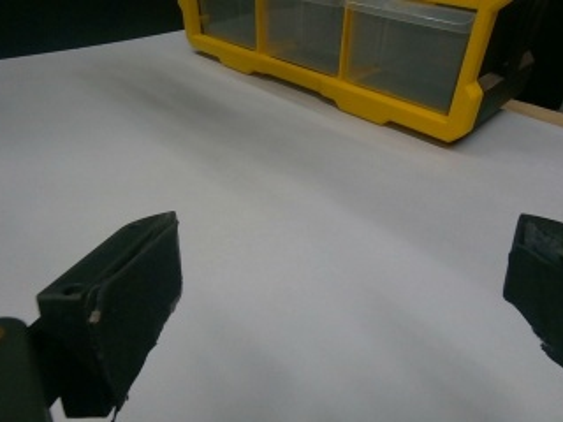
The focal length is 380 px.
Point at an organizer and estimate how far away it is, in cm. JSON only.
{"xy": [419, 65], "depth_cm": 31.8}
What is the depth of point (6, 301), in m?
0.19
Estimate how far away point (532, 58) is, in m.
0.36
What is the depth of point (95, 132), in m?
0.33
